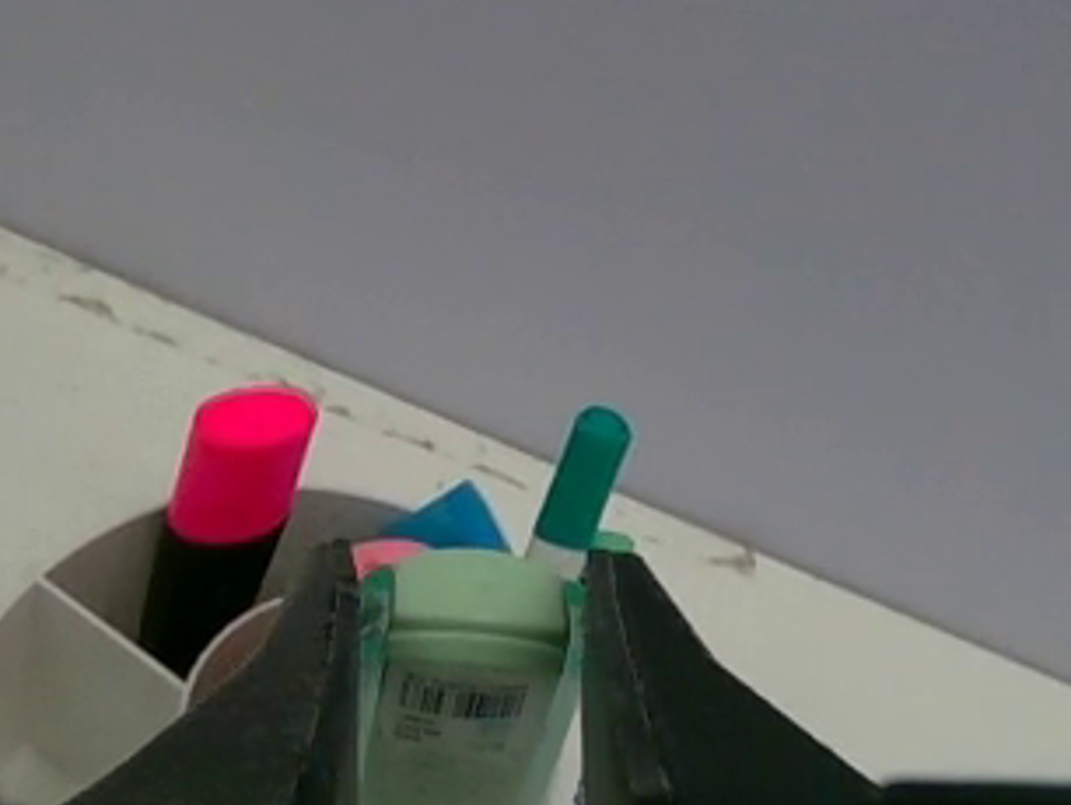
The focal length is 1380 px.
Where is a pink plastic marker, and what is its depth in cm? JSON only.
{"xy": [232, 502], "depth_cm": 27.8}
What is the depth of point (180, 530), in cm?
28.4
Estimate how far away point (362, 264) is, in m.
0.432
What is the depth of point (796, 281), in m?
0.395
